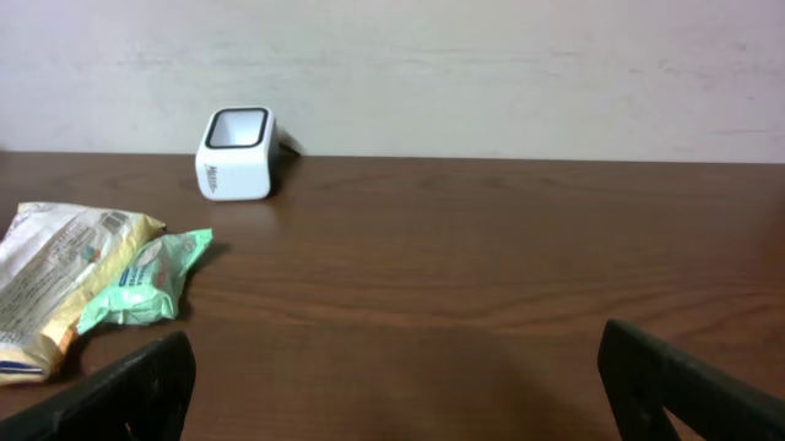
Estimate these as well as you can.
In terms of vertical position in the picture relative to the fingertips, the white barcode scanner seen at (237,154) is further up.
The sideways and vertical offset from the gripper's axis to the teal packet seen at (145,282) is 7.6in left and 4.1in down.
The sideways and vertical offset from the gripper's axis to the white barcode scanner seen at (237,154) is 7.2in left and 2.2in down.
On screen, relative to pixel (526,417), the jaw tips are higher.
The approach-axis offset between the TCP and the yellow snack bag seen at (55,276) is 7.5in.
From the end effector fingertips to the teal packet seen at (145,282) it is 11.4in.
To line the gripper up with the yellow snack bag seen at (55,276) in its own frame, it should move 10.4in left and 3.9in down.
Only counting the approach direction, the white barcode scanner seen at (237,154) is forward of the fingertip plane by 15.2in.
